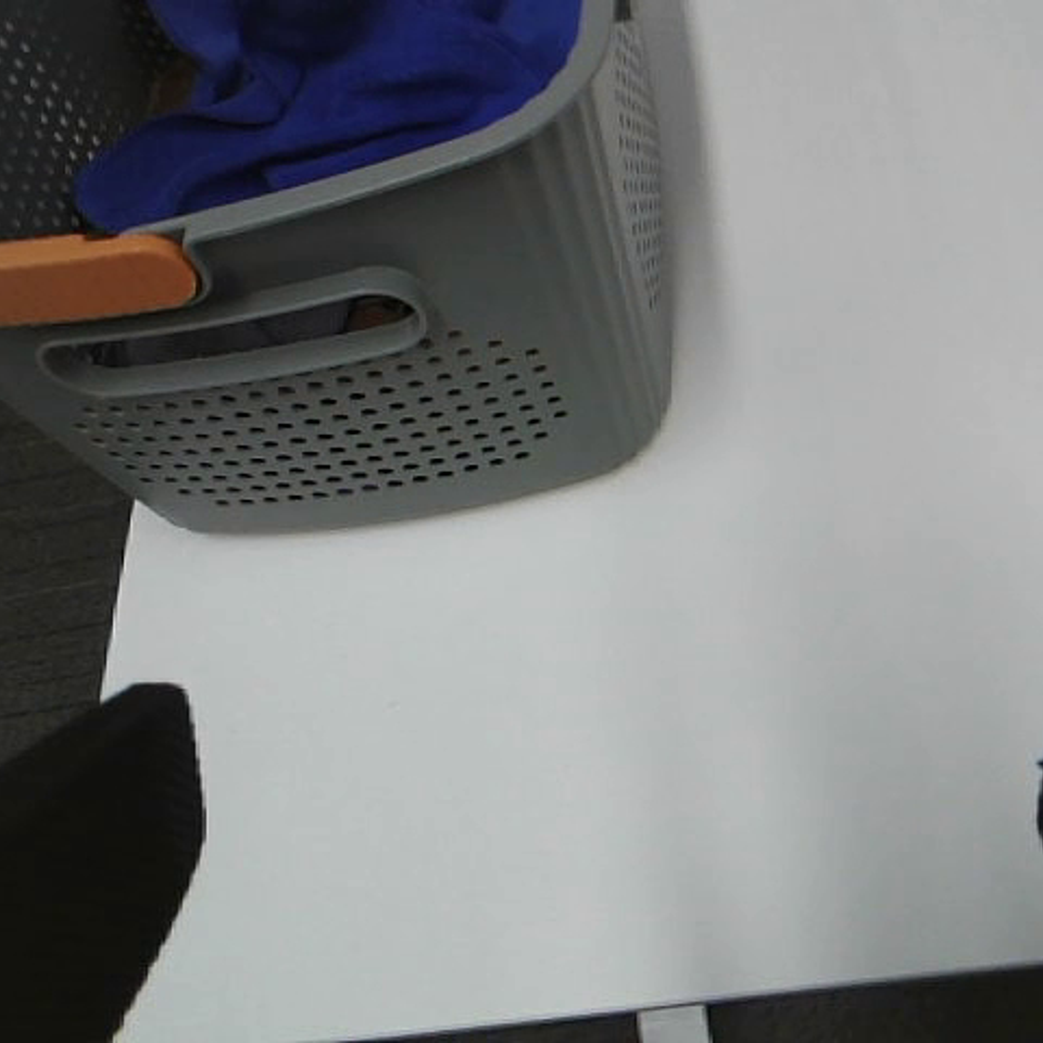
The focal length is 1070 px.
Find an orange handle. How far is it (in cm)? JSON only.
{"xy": [59, 279], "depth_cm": 28.8}
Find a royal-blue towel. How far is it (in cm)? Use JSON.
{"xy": [344, 90], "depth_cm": 47.8}
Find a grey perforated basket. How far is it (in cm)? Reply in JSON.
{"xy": [387, 413], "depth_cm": 37.1}
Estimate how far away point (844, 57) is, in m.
0.54
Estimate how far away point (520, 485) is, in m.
0.43
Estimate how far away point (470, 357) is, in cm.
35.0
